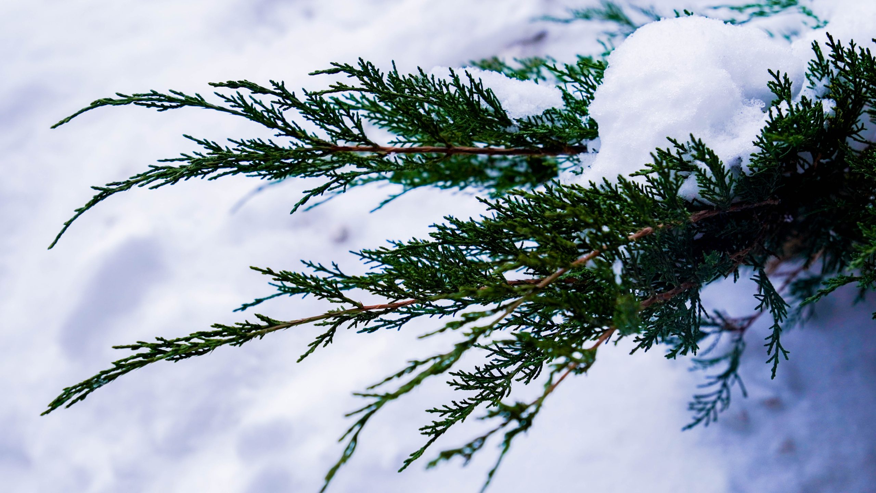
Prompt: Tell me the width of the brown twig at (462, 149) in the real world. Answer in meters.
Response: approx. 0.002m

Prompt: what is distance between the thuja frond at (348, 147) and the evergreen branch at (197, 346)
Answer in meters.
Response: approx. 0.095m

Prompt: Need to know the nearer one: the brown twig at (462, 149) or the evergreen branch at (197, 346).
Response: the evergreen branch

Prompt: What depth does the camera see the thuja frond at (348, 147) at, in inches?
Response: approx. 10.8in

